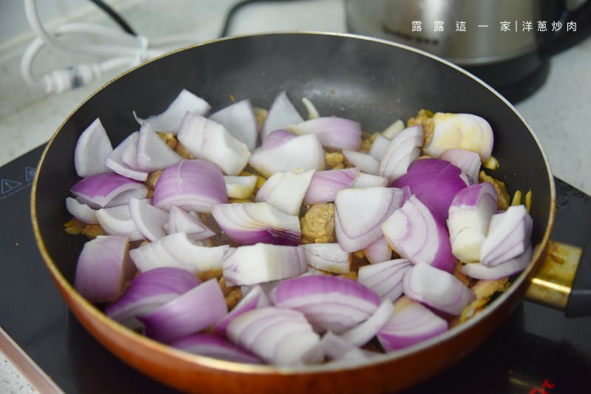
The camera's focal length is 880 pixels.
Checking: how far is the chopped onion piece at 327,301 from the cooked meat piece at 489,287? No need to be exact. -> I'd say 8 cm.
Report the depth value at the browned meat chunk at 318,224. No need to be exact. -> I'd estimate 47 cm.
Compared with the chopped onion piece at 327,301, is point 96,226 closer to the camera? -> No
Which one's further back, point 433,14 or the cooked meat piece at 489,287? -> Point 433,14 is more distant.
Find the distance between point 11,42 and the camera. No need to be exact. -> Estimated at 60 cm.
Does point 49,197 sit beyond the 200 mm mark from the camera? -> Yes
